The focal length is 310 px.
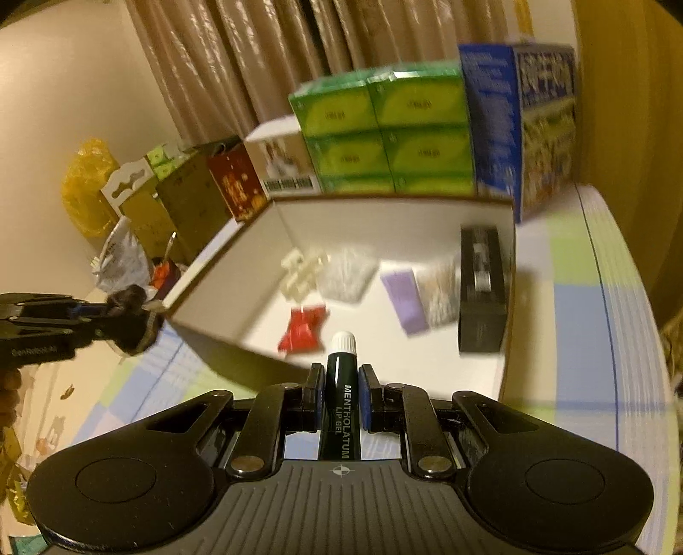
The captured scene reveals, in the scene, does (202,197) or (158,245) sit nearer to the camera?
(158,245)

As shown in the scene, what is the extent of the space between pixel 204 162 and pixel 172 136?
670 millimetres

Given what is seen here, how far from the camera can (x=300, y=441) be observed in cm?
30.5

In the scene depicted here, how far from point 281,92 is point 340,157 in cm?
115.4

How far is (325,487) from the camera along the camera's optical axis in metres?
0.051

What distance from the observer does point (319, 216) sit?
0.448 m

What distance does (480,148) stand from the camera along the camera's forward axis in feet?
1.371

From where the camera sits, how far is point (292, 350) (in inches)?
15.22

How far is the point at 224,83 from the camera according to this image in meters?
1.263

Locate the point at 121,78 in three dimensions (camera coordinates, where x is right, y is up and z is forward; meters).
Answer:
(-1.250, 1.218, 1.167)

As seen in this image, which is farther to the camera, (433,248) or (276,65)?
(276,65)

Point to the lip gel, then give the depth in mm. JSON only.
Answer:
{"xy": [340, 386], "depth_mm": 122}

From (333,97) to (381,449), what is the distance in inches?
18.13

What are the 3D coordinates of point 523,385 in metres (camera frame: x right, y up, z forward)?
(0.186, -0.095, 0.278)

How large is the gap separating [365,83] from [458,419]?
0.446 meters

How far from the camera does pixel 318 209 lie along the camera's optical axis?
0.440 meters

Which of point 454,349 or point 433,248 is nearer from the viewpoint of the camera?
point 454,349

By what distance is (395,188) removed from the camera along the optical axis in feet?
1.670
